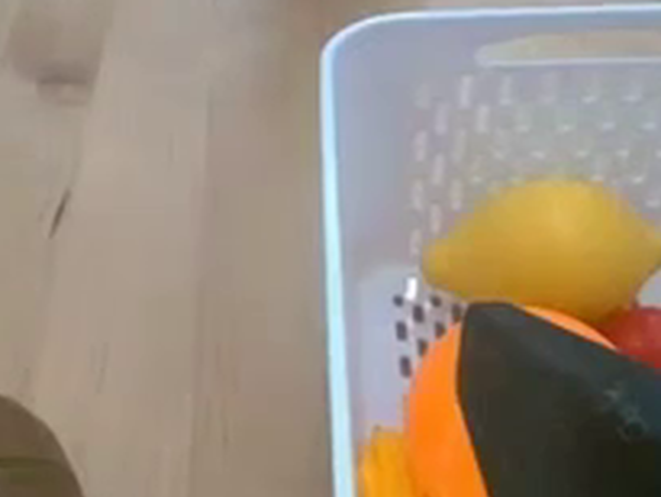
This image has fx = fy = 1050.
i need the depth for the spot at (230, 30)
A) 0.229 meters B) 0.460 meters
B
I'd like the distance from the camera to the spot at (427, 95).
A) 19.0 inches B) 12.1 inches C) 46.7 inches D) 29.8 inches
B
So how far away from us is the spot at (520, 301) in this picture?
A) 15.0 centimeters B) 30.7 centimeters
B
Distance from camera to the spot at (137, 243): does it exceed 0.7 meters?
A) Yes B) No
B
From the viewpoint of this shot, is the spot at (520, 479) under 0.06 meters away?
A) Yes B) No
B
